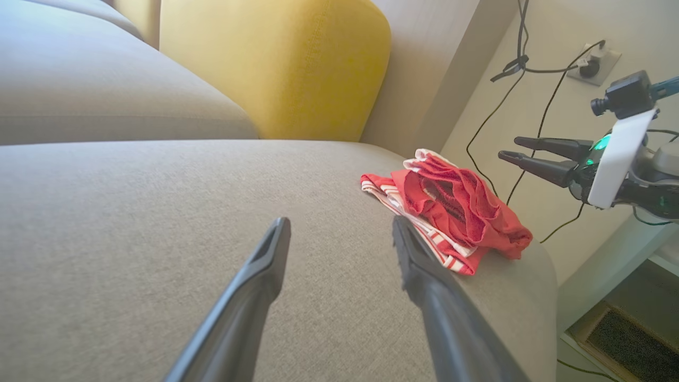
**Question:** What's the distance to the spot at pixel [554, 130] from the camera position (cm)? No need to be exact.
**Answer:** 67 centimeters

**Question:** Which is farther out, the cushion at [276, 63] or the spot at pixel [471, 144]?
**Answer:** the spot at pixel [471, 144]

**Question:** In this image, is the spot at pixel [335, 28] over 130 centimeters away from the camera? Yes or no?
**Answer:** no

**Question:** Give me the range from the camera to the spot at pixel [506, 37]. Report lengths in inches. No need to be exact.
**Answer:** 28 inches

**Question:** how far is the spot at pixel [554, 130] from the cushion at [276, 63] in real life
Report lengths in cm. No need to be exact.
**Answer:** 74 centimeters

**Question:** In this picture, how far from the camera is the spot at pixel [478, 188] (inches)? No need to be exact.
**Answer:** 11 inches

